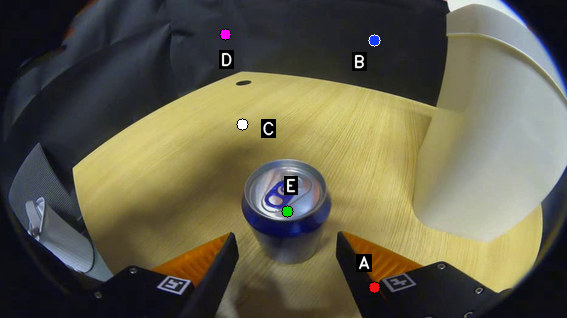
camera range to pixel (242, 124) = 367 mm
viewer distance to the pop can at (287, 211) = 105 mm
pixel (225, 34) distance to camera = 542 mm
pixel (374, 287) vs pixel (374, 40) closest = pixel (374, 287)
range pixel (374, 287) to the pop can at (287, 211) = 71 mm
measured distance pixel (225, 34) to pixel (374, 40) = 509 mm
